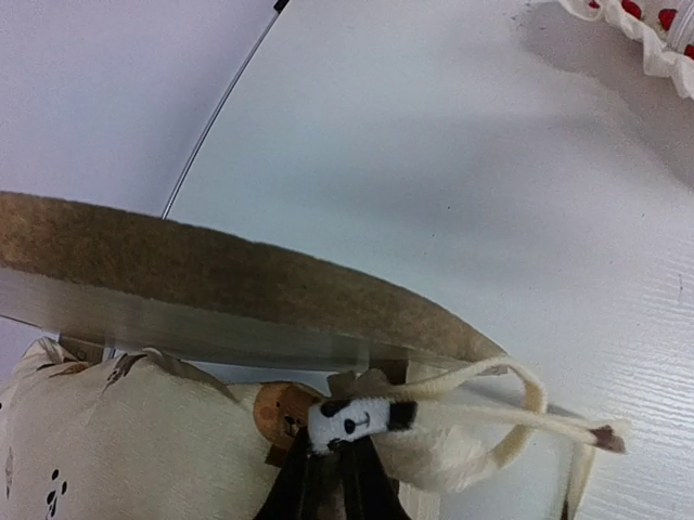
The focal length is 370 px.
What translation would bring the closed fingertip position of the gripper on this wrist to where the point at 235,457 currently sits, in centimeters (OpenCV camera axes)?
(-3.4, 1.6, 1.6)

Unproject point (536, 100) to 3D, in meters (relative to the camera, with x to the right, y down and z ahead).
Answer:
(0.152, -0.117, 0.236)

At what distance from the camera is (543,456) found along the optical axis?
0.162 meters

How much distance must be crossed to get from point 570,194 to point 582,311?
76mm

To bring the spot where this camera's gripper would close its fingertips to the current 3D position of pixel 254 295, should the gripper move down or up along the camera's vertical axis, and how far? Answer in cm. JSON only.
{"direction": "up", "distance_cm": 4.6}

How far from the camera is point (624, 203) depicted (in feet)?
0.590

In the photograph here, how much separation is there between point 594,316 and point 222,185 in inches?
15.69

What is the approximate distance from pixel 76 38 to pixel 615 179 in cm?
61.7

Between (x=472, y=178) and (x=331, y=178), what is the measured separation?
129 millimetres

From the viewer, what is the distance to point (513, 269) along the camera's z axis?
0.211 metres

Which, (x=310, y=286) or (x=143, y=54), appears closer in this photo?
(x=310, y=286)

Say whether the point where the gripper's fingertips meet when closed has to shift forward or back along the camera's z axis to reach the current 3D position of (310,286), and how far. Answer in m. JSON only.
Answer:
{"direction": "back", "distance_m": 0.030}

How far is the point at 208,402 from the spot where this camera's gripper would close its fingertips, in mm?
60

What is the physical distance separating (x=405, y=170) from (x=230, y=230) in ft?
0.655

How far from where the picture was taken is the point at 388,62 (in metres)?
0.342

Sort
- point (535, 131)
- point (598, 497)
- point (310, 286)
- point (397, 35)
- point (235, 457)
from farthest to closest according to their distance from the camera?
1. point (397, 35)
2. point (535, 131)
3. point (598, 497)
4. point (235, 457)
5. point (310, 286)

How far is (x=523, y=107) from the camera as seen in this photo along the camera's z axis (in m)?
0.241

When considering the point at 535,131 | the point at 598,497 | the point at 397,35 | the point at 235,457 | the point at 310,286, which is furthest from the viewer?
the point at 397,35

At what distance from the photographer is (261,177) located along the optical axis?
386 mm

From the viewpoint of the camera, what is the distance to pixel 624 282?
0.168 metres

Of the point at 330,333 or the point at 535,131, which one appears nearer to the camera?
the point at 330,333

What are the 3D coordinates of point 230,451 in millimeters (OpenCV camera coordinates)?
(-37, 68, 111)

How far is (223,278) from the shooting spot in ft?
0.183

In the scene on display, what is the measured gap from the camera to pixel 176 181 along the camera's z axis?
1.790 feet

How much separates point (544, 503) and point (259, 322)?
0.663ft

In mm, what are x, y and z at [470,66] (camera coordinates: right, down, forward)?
(118, -165, 282)
